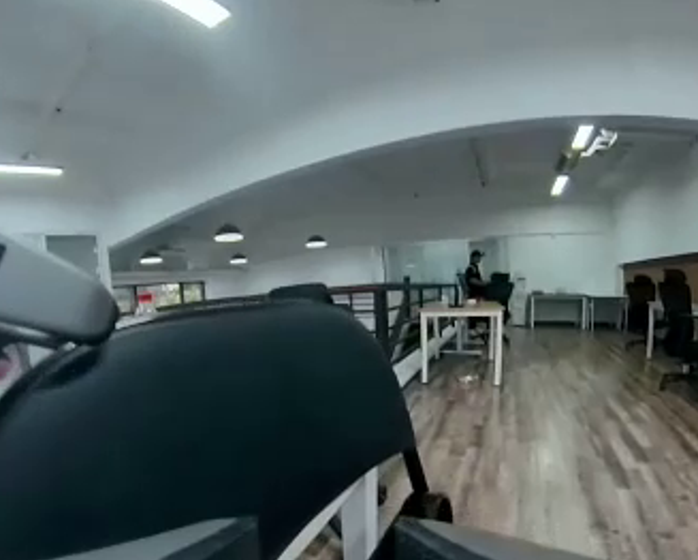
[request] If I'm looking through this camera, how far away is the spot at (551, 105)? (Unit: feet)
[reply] Approx. 7.3 feet.
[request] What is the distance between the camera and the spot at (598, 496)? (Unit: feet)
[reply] Approx. 3.6 feet.
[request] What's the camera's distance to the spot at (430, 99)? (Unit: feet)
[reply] Approx. 8.6 feet.
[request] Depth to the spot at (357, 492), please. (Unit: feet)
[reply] Approx. 1.5 feet.
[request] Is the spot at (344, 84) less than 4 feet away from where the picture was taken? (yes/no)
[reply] No.
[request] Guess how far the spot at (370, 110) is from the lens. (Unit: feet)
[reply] Approx. 9.4 feet.
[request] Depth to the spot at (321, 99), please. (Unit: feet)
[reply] Approx. 10.1 feet.
